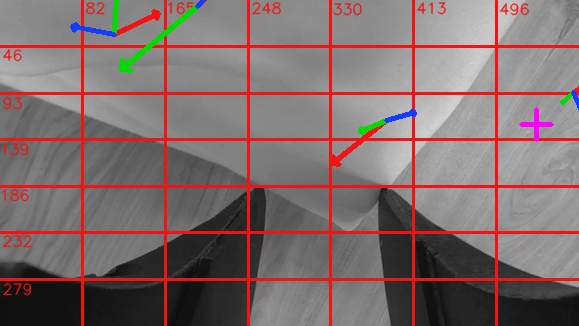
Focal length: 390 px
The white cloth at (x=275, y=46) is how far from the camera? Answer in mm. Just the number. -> 125
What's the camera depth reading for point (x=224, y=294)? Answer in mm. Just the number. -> 96
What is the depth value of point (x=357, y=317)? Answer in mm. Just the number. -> 197
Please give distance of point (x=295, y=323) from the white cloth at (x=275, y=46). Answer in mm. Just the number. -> 139
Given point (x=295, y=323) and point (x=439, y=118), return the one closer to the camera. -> point (x=439, y=118)
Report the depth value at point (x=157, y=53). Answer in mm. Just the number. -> 125
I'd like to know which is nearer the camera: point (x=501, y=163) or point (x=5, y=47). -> point (x=5, y=47)
